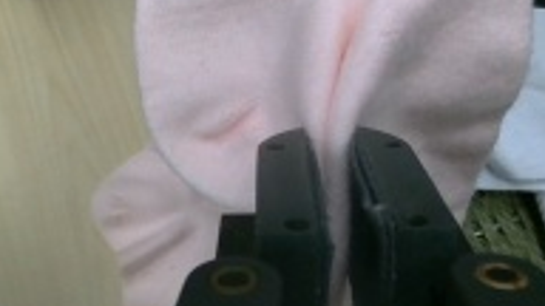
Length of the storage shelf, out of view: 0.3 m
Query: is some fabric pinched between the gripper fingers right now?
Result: Yes, it is.
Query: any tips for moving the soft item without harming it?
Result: Keep a gentle grip and lift slowly so the fabric doesn't stretch or snag.
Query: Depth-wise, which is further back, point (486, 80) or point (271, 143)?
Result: point (486, 80)
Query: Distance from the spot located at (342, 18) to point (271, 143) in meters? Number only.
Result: 0.027
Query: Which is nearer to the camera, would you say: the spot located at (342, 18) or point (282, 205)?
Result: point (282, 205)
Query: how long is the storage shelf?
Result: The storage shelf is 0.3 m long.
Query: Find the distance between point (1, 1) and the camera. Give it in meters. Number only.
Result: 0.360
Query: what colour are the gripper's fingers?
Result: Black or very dark grey
